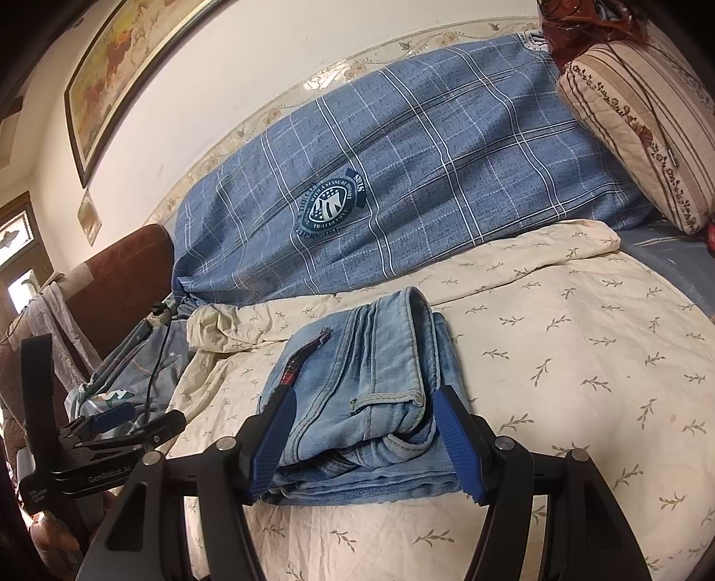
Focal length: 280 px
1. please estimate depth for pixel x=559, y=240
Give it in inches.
That's 11.5 in.
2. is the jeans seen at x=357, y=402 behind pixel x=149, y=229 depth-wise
nope
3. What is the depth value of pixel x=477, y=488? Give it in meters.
Roughly 0.064 m from the viewpoint.
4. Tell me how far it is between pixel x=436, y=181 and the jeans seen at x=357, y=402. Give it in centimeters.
~37.4 cm
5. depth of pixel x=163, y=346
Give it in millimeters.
Looks like 529 mm.
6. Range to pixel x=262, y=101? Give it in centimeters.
Pixel x=262, y=101 sits about 64.3 cm away.
